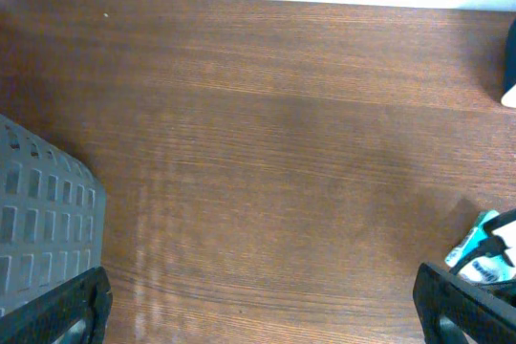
**Question:** gap between jaw tips and the grey slotted basket at [31, 194]?
a) 0.137m
b) 0.256m
**Answer:** b

